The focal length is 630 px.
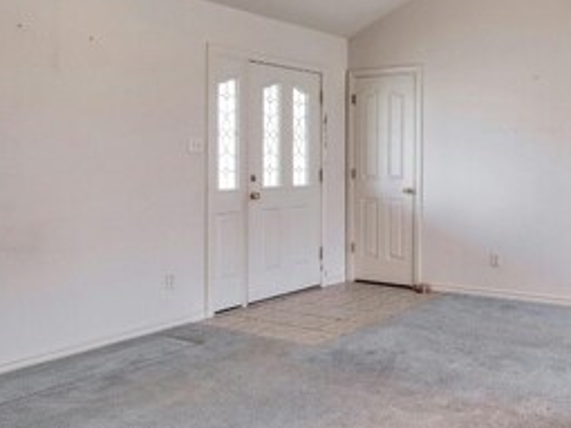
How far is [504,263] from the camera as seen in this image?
5.34m

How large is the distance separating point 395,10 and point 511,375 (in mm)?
3770

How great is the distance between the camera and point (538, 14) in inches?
195

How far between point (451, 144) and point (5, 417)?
3844 mm

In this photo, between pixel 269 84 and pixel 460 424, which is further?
pixel 269 84

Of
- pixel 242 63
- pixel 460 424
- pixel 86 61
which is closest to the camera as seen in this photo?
pixel 460 424

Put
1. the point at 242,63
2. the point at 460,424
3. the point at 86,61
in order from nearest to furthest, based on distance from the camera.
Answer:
1. the point at 460,424
2. the point at 86,61
3. the point at 242,63

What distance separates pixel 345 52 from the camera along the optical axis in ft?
20.8

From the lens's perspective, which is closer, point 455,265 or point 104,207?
point 104,207

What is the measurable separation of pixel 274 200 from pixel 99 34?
199 cm

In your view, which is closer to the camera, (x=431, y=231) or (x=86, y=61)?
(x=86, y=61)

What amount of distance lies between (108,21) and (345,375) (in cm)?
285

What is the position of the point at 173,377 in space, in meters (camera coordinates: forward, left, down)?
(3.98, 0.58, 0.93)

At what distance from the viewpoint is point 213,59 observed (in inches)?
205

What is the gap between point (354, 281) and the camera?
6.49 metres

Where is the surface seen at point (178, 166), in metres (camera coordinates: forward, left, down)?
(5.07, 0.74, -0.37)

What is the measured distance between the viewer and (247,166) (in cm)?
551

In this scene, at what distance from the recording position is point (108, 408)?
11.8 feet

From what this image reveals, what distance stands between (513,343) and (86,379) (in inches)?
103

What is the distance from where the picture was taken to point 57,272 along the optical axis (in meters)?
4.48

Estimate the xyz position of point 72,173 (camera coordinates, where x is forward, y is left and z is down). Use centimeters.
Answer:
(450, 129, -28)

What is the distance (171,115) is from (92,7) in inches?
35.1

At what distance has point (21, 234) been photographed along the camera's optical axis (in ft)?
14.1
